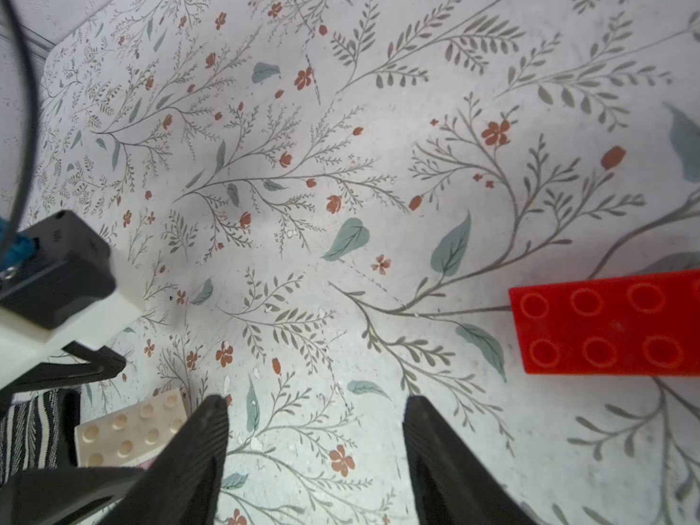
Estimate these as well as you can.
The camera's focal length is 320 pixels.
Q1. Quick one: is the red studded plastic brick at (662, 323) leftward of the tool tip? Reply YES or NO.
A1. NO

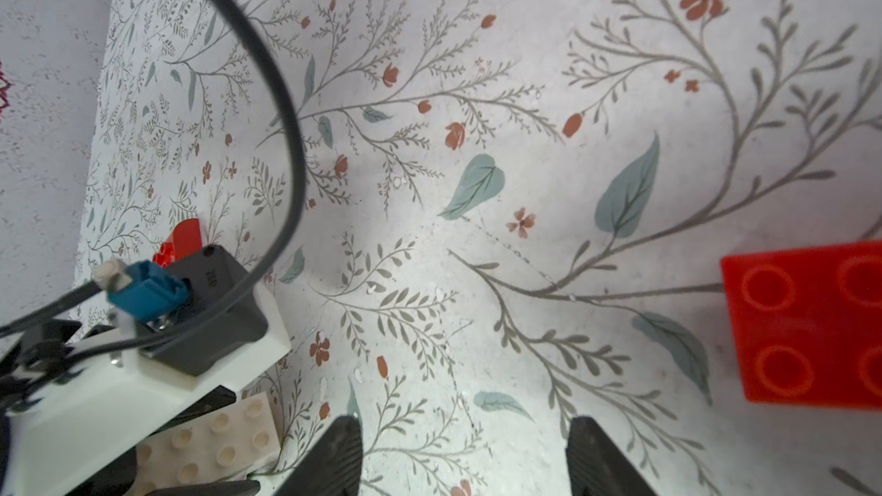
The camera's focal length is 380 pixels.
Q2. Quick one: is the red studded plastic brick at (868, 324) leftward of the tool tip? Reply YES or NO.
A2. NO

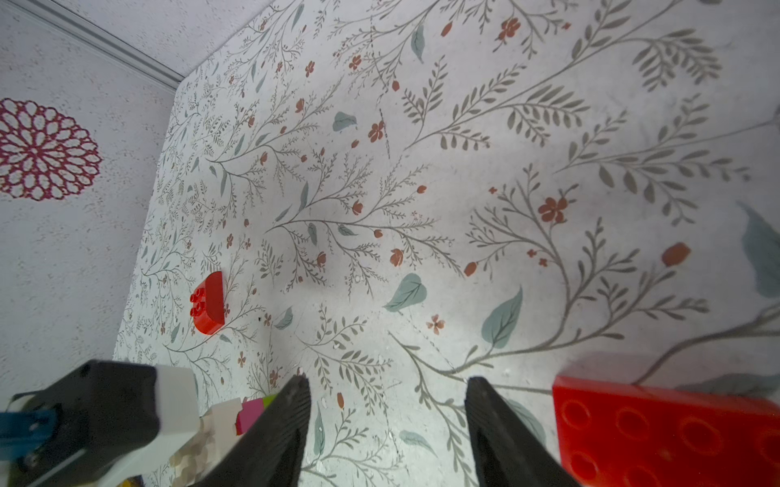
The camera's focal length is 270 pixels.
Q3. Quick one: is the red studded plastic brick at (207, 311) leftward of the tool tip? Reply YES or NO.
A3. YES

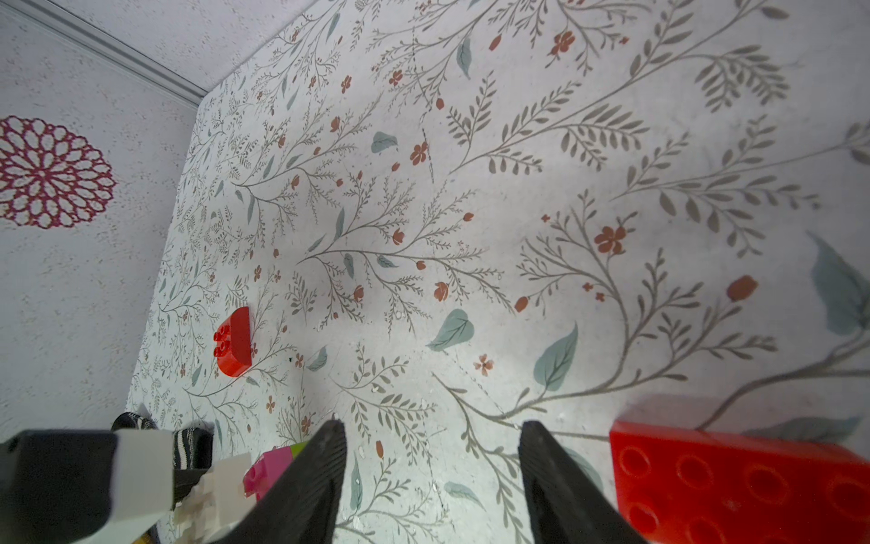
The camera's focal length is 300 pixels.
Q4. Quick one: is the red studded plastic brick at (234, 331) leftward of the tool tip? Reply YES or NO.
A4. YES

